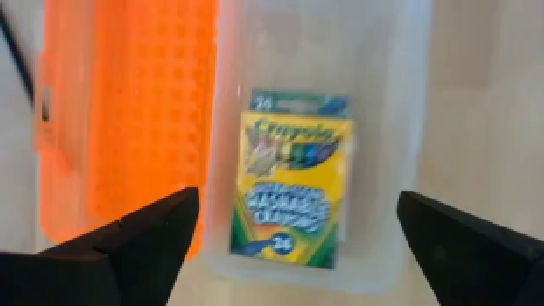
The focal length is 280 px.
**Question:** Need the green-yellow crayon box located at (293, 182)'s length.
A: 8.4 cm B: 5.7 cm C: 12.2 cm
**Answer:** C

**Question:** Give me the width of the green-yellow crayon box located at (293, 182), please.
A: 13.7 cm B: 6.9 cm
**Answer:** B

